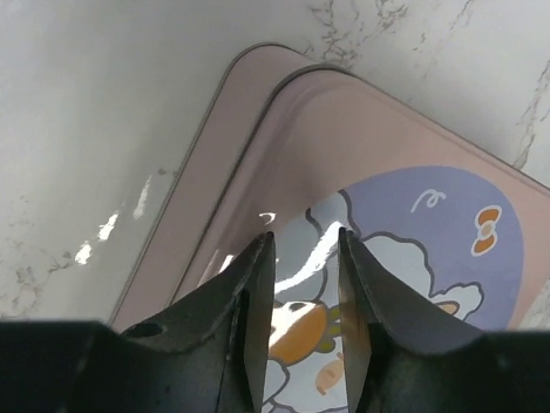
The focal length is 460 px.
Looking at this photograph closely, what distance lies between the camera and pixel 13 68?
0.514ft

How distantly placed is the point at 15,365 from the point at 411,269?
165mm

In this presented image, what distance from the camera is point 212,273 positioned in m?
0.151

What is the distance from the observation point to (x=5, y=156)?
169 millimetres

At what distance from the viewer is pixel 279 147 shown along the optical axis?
139 mm

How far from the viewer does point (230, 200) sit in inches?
5.71

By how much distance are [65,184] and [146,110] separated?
1.65 inches

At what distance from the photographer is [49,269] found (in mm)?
196

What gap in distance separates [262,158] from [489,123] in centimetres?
17.0

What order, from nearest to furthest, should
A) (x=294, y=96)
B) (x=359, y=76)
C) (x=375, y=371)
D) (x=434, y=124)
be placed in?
(x=375, y=371)
(x=294, y=96)
(x=434, y=124)
(x=359, y=76)

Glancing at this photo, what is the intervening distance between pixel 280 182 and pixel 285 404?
3.89 inches

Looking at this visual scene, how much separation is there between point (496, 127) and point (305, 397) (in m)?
0.179

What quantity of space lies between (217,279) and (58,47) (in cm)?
10.8

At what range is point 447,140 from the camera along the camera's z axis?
159 millimetres

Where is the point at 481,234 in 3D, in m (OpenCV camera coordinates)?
(0.086, 0.012, 0.187)

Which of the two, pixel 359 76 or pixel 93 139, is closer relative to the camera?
pixel 93 139

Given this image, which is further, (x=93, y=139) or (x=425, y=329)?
(x=93, y=139)

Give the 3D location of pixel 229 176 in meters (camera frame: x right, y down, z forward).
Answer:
(-0.014, -0.010, 0.149)

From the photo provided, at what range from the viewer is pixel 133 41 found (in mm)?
165

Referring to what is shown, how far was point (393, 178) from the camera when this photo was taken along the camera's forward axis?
0.159 metres

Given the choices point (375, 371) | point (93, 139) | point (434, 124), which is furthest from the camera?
point (93, 139)

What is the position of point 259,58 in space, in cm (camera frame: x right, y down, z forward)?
(-0.6, -5.6, 17.1)

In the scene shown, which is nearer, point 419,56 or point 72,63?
point 72,63
